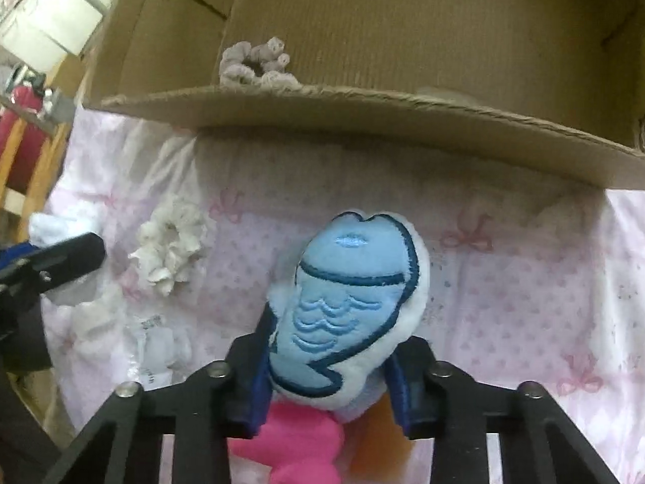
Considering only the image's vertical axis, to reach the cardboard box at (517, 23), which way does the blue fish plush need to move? up
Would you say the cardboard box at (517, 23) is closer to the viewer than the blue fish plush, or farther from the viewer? farther
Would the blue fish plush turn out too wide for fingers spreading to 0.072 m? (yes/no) no
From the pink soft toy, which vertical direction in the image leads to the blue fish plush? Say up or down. up
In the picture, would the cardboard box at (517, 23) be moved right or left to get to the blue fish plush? left
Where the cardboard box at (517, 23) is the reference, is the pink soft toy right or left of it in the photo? left
